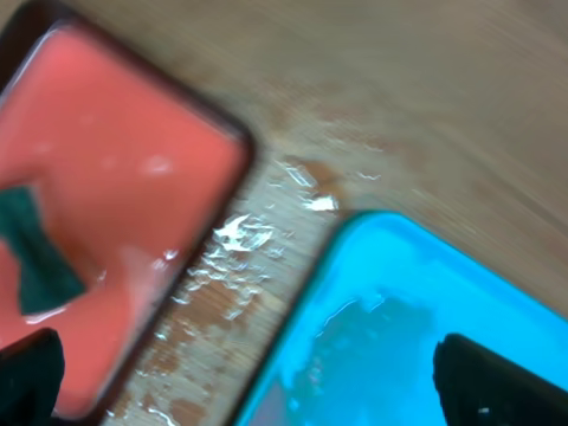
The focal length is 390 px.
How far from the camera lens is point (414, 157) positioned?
1.214 ft

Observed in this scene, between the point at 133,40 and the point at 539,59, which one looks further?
the point at 539,59

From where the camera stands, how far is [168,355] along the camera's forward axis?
30.8 cm

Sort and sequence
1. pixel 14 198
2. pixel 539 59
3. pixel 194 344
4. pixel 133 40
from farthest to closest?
pixel 539 59, pixel 194 344, pixel 133 40, pixel 14 198

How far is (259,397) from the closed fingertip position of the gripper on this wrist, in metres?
0.267

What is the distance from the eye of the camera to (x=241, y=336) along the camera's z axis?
0.328 meters

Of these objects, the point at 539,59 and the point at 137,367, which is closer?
the point at 137,367

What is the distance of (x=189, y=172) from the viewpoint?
0.299 meters

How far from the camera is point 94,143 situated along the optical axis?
0.276 m

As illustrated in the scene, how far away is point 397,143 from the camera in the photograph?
363 millimetres

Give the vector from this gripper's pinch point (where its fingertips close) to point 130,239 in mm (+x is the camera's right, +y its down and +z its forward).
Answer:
(-110, -13, 194)

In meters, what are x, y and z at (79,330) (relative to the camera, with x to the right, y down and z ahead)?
(-0.157, 0.091, 0.281)

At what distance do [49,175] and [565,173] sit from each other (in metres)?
0.493

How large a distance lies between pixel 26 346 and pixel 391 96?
0.347m

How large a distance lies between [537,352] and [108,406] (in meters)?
0.427

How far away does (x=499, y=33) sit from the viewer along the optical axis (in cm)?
39.2

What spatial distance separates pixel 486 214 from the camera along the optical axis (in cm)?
39.9

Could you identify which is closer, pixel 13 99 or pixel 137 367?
pixel 13 99

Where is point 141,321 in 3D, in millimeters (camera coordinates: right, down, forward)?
(-113, 86, 294)

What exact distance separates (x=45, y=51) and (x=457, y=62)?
35.6 centimetres

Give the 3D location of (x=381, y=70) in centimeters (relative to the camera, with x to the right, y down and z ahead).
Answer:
(8.7, -12.8, 35.4)

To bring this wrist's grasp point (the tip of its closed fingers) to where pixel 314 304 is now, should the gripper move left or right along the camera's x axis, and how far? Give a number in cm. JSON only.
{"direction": "right", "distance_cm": 3.5}

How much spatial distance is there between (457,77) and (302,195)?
0.629 ft

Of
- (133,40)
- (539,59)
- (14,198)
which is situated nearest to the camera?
(14,198)

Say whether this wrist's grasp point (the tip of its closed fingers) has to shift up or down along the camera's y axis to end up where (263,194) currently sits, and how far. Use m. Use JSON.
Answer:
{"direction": "up", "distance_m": 0.049}

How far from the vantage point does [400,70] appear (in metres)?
0.360

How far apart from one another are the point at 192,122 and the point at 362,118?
6.00 inches
